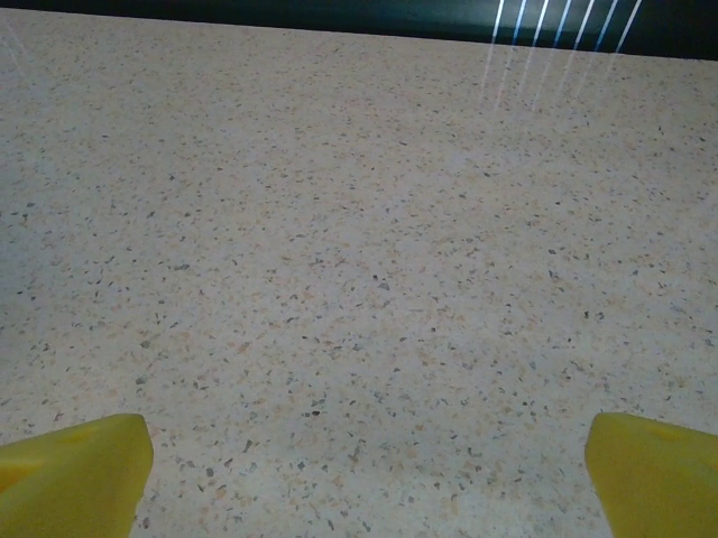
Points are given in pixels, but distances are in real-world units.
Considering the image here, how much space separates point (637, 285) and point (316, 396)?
16.4 centimetres

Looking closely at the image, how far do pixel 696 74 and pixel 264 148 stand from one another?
1.137ft

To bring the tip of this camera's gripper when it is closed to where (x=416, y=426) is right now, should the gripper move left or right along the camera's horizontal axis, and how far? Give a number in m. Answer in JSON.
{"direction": "right", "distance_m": 0.020}

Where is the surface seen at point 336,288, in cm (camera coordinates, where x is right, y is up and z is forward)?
(-1.2, -0.7, 21.2)

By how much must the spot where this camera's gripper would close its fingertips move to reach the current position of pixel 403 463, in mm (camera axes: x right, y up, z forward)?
(14, -35, 68)

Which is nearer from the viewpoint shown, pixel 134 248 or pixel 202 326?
pixel 202 326

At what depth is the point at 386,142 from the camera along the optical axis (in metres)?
0.287

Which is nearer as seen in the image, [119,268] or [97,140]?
[119,268]

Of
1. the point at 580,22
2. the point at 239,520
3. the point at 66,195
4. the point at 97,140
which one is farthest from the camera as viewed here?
the point at 580,22

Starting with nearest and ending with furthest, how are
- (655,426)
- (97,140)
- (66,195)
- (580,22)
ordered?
(655,426) → (66,195) → (97,140) → (580,22)

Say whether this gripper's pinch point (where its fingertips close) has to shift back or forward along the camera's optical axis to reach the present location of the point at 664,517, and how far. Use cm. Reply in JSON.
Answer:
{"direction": "back", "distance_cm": 2.2}

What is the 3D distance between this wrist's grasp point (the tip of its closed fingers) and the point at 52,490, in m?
0.055

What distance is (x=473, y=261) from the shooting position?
0.732ft

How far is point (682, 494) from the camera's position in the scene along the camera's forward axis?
68 mm

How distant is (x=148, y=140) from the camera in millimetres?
288

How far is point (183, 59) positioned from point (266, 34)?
0.259ft

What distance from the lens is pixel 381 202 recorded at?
251 millimetres

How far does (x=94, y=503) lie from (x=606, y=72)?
0.419 meters

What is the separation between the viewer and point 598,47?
15.47 inches

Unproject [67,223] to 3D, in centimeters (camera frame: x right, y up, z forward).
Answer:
(-16.1, 2.7, 23.9)

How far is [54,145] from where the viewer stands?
0.284m

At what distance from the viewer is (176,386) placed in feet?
0.589

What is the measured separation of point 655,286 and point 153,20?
18.13 inches

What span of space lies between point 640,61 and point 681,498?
16.01 inches

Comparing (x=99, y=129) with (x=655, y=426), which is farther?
(x=99, y=129)

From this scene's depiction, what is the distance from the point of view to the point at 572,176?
26.7 cm

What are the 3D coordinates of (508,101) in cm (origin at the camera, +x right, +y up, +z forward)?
(10.9, 12.7, 32.1)
